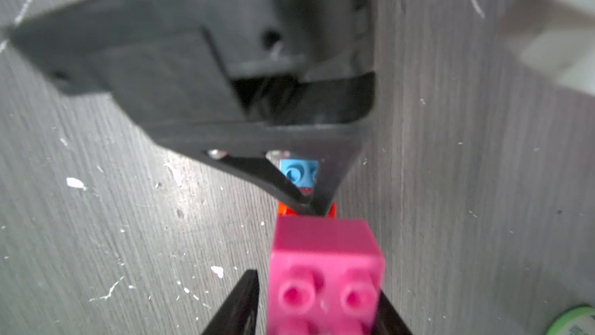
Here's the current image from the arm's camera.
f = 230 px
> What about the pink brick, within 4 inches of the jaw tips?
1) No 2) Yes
2)
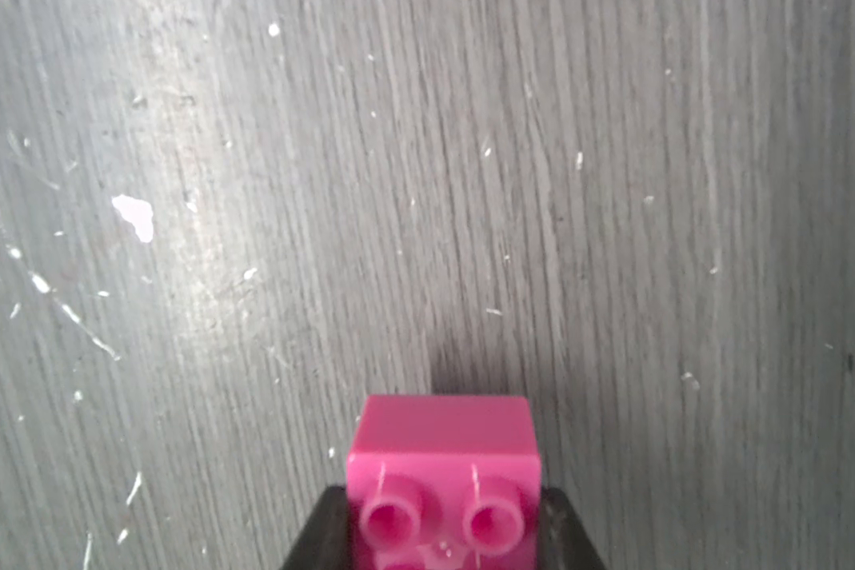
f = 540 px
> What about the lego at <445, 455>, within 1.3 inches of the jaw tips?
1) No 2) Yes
2)
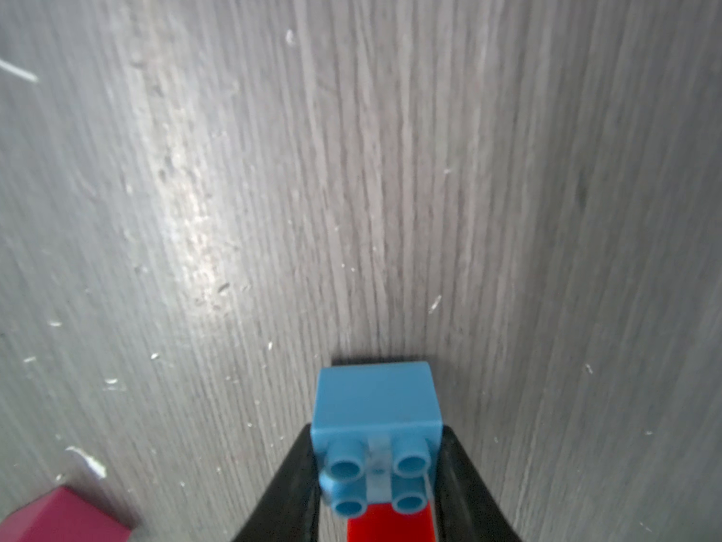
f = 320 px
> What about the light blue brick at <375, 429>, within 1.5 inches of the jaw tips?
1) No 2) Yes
2)
